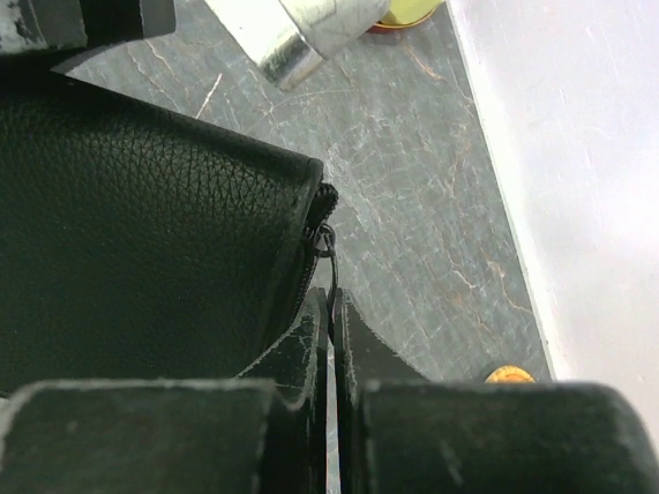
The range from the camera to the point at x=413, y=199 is 53.4 cm.
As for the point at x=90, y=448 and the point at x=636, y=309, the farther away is the point at x=636, y=309.
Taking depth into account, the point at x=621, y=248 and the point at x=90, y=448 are 63.2 cm apart.
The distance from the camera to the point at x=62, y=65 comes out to 12.6 cm.
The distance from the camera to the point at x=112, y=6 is 10.7 cm.
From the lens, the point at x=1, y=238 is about 12.5 cm away.
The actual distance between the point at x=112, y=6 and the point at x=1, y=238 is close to 6.9 cm.
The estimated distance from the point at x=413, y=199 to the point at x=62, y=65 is 44.4 cm.
